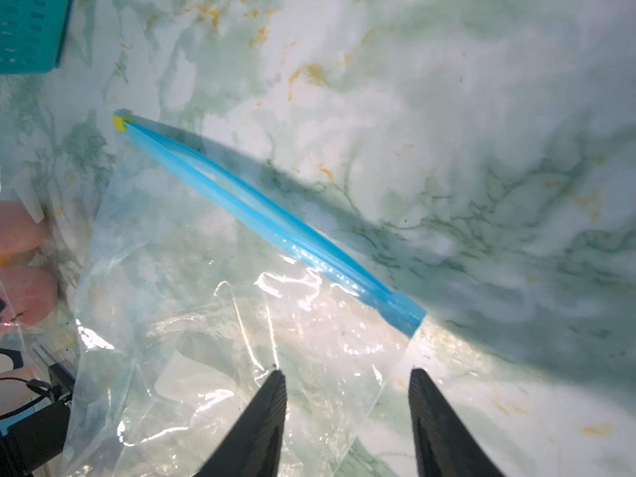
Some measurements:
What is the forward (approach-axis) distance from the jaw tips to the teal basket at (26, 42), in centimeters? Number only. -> 19.6
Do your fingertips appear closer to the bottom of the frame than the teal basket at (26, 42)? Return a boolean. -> True
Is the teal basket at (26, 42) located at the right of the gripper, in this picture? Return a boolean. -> False
